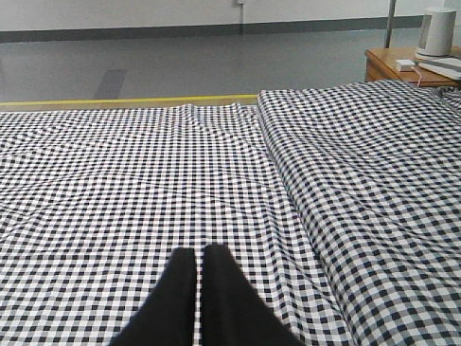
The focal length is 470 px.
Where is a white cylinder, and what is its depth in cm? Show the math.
Pixel: (438, 22)
Edge pixels: (432, 55), (439, 7)
Apparent size = √((439 − 432)² + (55 − 7)²) = 49 px
Real size ≈ 18.5 cm
Distance from the camera = focal length × real size / apparent size = 470 × 18.5 / 49 = 177.4 cm
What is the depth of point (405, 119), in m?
1.15
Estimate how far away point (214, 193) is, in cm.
103.4
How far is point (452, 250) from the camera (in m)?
0.71
